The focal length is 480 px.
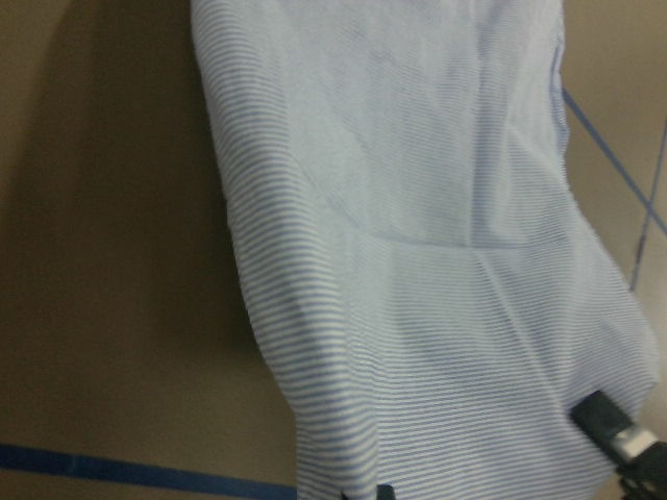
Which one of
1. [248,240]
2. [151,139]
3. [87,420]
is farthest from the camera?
[151,139]

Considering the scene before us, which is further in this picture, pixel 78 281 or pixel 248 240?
pixel 78 281

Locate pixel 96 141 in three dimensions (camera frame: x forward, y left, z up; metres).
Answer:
(0.221, 0.108, 0.051)

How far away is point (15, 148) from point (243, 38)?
4.21 inches

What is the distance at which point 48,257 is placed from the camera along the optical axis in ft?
0.68

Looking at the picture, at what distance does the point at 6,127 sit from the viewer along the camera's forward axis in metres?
0.20

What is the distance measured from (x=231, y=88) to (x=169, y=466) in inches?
6.93

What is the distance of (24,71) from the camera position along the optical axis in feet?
0.67

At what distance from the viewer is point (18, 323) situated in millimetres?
200

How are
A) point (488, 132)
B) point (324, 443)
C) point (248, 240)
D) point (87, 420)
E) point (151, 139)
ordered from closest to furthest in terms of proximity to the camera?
point (324, 443)
point (248, 240)
point (87, 420)
point (151, 139)
point (488, 132)

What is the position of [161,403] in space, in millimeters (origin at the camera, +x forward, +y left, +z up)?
(229, 82, -71)

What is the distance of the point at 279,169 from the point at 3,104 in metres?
0.12

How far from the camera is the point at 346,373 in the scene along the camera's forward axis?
169 millimetres

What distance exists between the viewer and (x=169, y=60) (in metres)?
0.24

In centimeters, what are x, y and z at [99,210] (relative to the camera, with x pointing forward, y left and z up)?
(22.0, 10.6, 1.9)

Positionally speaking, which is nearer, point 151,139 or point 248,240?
point 248,240

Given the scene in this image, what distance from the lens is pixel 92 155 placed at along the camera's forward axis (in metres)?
0.22

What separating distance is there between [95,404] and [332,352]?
119 mm

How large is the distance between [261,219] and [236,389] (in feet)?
0.36

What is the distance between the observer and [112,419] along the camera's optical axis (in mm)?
217

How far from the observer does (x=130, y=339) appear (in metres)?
0.22

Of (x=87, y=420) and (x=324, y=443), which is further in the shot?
(x=87, y=420)

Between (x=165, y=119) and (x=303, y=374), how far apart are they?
0.15 metres
